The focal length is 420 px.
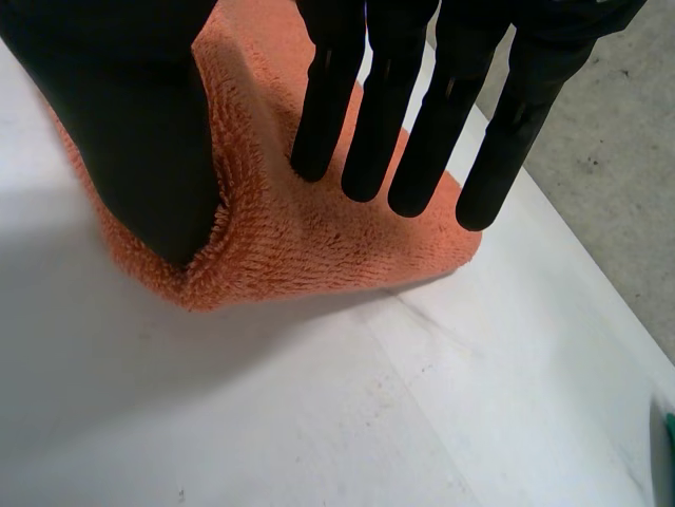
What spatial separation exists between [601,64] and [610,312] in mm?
331

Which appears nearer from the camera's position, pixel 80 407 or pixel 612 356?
pixel 80 407

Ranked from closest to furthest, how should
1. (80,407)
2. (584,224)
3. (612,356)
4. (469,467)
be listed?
(80,407) < (469,467) < (612,356) < (584,224)

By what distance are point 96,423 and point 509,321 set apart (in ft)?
0.83

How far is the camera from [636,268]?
1.887 feet

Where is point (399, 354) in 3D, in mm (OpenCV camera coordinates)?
(29, 47, 188)

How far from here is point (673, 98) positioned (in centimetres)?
51.9

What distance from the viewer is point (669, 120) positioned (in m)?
0.53

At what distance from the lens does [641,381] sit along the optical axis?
1.351 feet

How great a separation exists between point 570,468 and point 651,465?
13.3 cm

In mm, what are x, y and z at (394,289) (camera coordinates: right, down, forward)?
(31, 20, 212)

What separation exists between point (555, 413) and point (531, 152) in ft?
1.56

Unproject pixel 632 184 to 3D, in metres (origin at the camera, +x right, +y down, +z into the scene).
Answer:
(0.406, -0.089, 0.560)

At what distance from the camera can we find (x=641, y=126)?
1.778 ft

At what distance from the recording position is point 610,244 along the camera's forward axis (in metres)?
0.59

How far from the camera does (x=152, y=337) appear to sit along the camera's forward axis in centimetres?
12.2

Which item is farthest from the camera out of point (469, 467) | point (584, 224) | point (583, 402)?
point (584, 224)

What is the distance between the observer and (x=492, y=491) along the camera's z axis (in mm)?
178

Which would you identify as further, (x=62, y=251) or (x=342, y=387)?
(x=342, y=387)

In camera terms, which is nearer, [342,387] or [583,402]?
[342,387]

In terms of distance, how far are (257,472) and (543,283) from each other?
0.33 meters

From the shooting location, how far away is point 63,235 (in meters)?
0.12

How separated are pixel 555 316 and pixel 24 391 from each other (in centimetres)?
35.9
